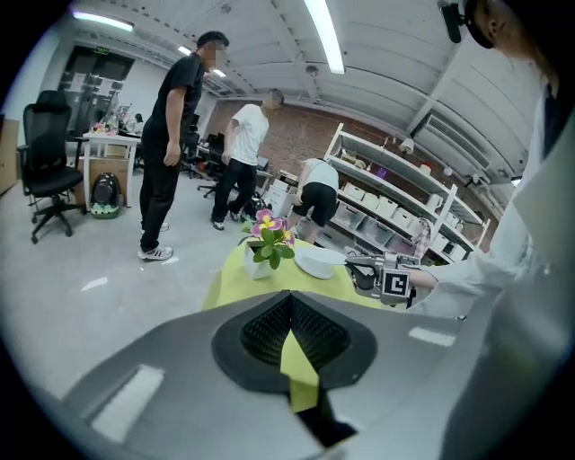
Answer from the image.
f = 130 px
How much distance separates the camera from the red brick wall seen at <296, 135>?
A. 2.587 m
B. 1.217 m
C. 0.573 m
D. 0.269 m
A
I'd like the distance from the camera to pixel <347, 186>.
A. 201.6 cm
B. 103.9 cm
A
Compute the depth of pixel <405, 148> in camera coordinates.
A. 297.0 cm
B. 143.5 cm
B
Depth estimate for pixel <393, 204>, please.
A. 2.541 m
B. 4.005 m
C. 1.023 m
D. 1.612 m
D
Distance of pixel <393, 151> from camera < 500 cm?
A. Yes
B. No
A
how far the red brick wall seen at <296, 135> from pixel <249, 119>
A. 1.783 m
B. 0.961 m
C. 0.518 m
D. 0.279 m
A
